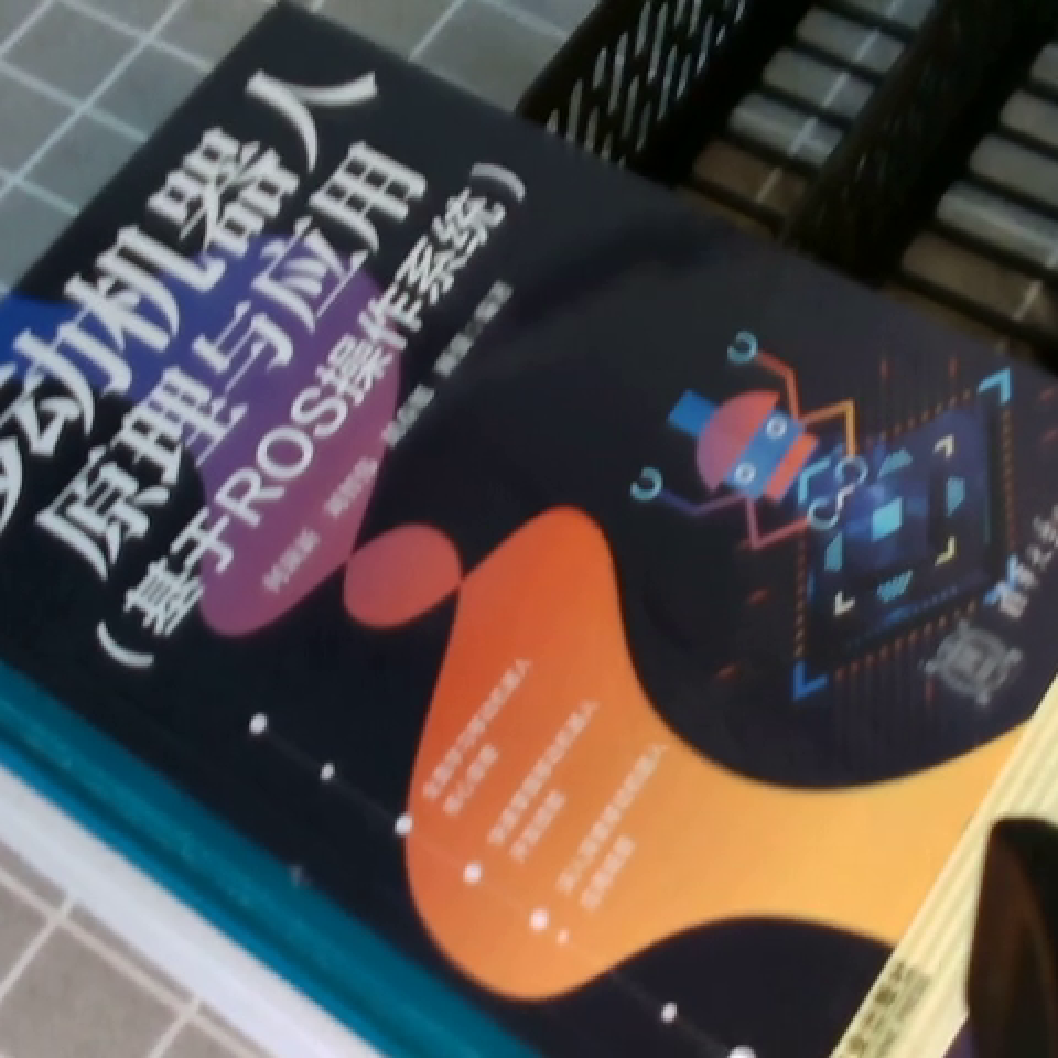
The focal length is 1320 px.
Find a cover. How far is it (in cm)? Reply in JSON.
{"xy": [591, 585], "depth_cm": 27.7}
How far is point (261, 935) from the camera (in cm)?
27.1
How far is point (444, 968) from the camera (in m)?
0.253
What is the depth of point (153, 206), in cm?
32.6
